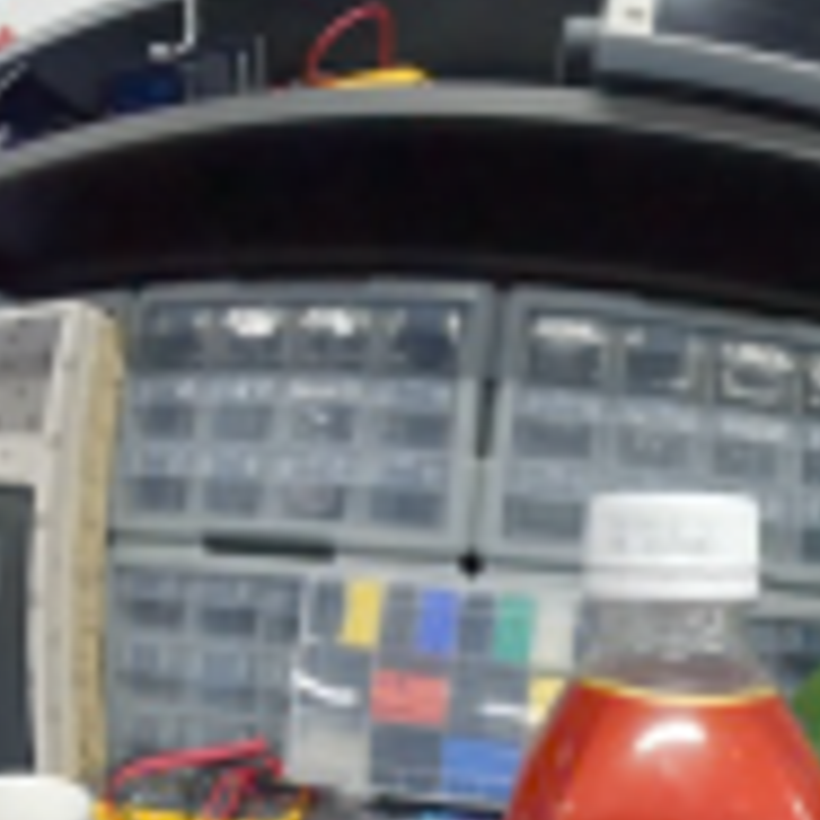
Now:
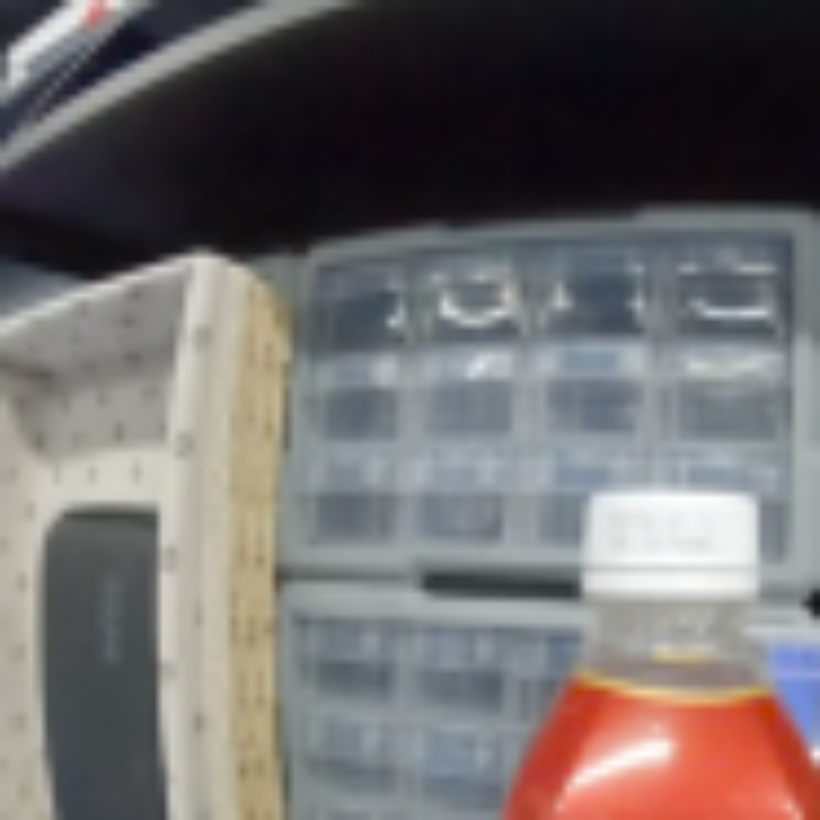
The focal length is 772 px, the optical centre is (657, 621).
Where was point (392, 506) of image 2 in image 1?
[186, 488]
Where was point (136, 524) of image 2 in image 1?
[17, 496]
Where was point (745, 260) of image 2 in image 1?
[437, 319]
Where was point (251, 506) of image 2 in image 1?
[90, 485]
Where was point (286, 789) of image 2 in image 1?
[104, 696]
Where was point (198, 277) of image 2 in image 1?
[69, 318]
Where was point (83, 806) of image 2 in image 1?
out of view
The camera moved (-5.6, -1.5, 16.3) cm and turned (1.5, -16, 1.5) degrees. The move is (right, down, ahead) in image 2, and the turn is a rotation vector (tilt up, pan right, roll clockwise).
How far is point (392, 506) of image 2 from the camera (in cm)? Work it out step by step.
Match in image 1: (186, 488)
Lens distortion: too large to triangulate
Depth by eye ~ 36.9 cm
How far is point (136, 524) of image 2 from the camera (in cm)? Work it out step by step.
Match in image 1: (17, 496)
Lens distortion: too large to triangulate
Depth by eye ~ 29.5 cm
